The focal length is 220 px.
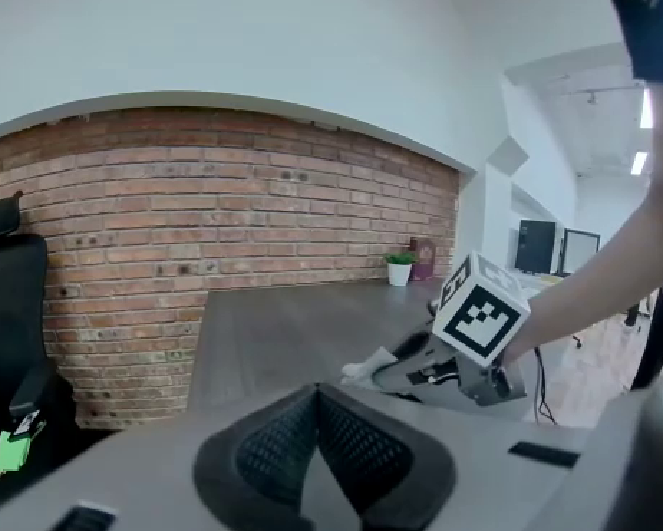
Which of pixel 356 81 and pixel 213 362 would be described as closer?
pixel 213 362

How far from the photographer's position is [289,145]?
2.597ft

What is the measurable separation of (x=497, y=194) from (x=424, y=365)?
1483 millimetres

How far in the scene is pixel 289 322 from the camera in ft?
1.736

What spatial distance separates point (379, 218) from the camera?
40.96 inches

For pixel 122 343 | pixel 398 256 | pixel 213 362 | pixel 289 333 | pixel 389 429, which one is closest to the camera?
pixel 389 429

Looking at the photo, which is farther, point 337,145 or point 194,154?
point 337,145

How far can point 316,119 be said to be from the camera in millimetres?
751

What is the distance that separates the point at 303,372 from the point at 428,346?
0.682 feet

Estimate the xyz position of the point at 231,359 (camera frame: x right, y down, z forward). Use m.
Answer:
(-0.179, 0.171, 0.347)

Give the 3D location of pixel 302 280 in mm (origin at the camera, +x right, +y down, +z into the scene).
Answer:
(-124, 64, 902)

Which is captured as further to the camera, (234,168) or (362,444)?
(234,168)

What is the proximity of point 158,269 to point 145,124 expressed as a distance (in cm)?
53.8

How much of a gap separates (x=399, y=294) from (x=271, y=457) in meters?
0.829

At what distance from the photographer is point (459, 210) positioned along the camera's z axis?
129.6 centimetres

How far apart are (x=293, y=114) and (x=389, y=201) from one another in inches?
23.56

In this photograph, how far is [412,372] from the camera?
22.4 cm

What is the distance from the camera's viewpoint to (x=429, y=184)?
116.8cm

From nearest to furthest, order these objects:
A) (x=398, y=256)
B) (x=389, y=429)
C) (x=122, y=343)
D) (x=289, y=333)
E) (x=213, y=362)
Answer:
(x=389, y=429), (x=213, y=362), (x=289, y=333), (x=122, y=343), (x=398, y=256)

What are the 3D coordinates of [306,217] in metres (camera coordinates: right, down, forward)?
(-0.101, -0.198, 0.871)

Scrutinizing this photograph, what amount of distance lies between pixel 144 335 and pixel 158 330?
0.064 m

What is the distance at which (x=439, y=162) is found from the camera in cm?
118.6

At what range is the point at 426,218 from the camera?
119.2cm
